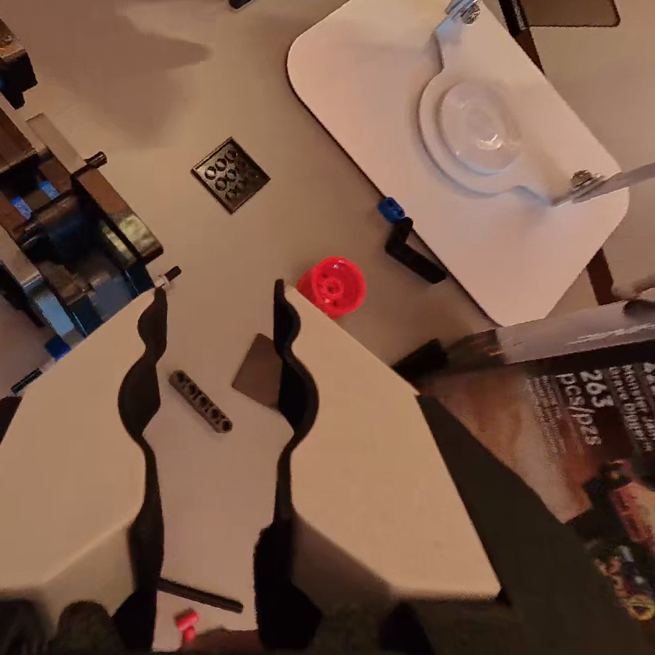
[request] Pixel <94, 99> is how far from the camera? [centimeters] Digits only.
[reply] 25.1
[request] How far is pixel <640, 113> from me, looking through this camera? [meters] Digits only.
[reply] 0.444
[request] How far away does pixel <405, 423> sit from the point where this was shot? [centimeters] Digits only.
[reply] 9.1
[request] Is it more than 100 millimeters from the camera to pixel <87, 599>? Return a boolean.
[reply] False
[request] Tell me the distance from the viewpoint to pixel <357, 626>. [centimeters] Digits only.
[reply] 5.9
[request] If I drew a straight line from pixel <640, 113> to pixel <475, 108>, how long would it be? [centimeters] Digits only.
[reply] 16.5
